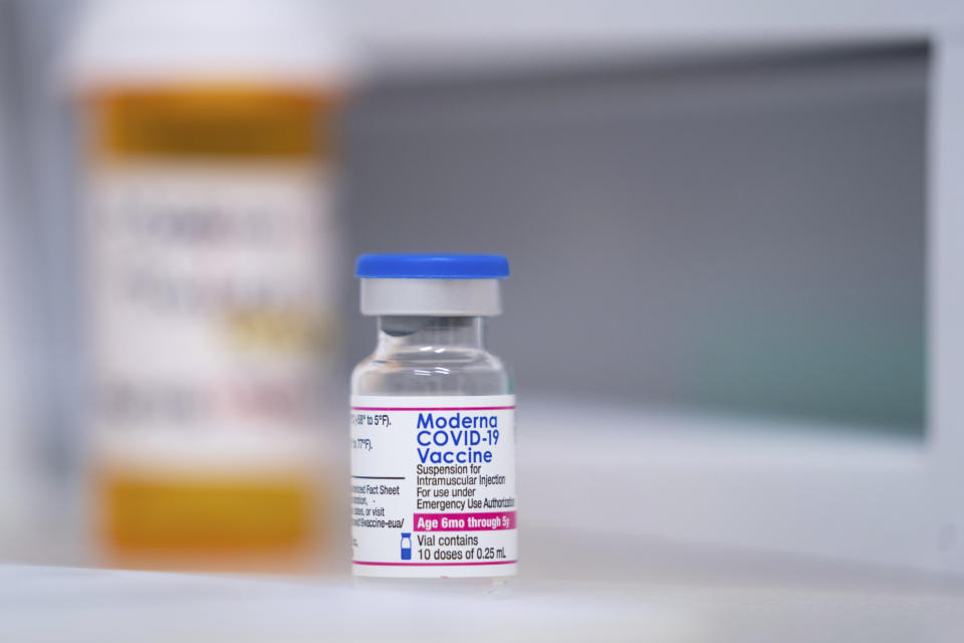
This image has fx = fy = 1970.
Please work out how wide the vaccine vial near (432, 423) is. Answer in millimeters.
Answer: about 23 millimeters
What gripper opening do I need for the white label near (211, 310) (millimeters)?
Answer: about 43 millimeters
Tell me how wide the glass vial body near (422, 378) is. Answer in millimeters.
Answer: about 23 millimeters
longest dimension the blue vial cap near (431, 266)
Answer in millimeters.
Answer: about 22 millimeters
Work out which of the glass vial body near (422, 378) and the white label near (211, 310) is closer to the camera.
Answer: the glass vial body
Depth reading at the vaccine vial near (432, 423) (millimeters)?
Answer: about 277 millimeters
